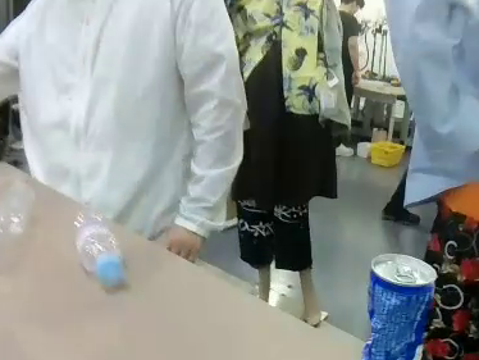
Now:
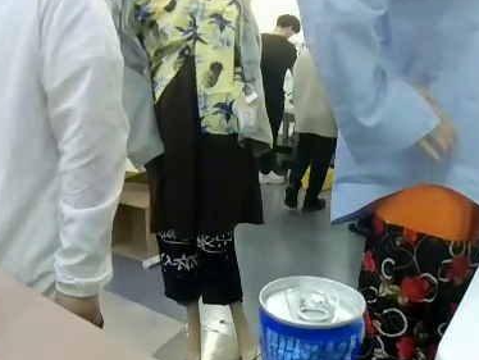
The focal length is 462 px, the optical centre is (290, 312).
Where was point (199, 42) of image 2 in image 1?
[285, 29]
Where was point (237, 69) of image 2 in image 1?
[320, 55]
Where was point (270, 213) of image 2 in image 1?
[341, 186]
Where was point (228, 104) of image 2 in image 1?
[311, 87]
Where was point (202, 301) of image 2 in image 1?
[275, 266]
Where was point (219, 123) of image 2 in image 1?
[302, 104]
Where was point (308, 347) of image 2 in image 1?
[400, 298]
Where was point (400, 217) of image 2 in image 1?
[463, 206]
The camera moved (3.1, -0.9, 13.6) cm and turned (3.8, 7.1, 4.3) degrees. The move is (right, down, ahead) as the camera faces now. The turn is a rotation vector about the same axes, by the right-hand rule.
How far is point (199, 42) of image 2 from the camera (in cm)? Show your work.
Same point in image 1: (285, 29)
Lens distortion: too large to triangulate
Depth: about 123.5 cm
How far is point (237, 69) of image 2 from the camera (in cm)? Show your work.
Same point in image 1: (320, 55)
Lens distortion: too large to triangulate
Depth: about 132.4 cm
